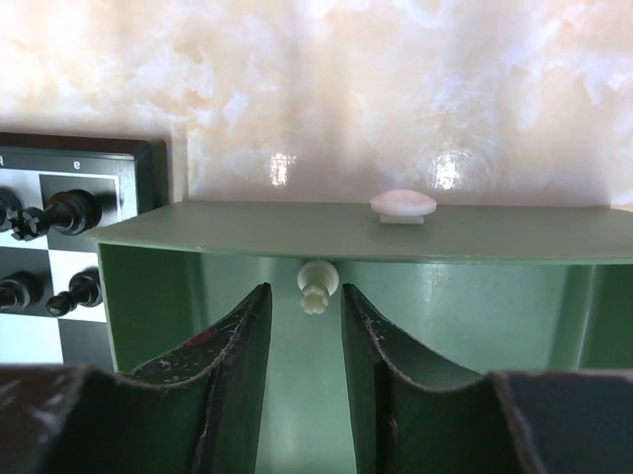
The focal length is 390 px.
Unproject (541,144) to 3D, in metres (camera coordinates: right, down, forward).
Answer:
(0.089, -0.038, 0.153)

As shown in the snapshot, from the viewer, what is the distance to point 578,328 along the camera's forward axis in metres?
0.168

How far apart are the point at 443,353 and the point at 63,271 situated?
0.171 m

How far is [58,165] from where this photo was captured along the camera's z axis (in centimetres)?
15.1

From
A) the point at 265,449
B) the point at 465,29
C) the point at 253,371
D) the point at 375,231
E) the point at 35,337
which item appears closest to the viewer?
the point at 253,371

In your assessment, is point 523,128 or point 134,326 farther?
point 523,128

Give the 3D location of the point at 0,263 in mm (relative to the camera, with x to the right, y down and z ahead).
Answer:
(-135, 10, 164)

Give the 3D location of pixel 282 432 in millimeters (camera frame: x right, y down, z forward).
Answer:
(-17, 96, 194)

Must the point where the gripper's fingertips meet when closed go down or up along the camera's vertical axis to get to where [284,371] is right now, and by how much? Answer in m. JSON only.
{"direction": "down", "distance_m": 0.043}

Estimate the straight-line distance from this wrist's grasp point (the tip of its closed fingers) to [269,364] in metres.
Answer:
0.056

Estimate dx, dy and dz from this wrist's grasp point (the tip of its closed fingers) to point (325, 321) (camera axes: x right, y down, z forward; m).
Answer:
(0.008, 0.017, 0.028)

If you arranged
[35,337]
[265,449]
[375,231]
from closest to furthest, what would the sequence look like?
[375,231] < [35,337] < [265,449]

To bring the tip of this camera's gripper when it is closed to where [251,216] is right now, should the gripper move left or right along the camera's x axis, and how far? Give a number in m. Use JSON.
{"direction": "left", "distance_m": 0.019}

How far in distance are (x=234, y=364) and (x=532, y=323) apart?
14.7 cm

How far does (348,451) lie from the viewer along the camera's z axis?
194 mm

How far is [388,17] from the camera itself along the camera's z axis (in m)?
0.145

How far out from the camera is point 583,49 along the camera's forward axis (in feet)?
0.470

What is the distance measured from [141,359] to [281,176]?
0.088 m

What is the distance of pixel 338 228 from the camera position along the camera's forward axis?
4.86 inches

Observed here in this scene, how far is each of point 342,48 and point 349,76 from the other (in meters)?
0.011

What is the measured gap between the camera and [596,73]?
0.145 m

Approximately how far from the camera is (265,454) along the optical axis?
0.649ft

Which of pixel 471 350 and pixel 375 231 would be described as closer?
pixel 375 231

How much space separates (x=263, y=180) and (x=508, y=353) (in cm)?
13.4

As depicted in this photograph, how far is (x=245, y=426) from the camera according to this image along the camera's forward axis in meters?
0.086

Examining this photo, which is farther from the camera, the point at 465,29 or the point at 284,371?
the point at 284,371

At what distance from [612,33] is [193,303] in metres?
0.200
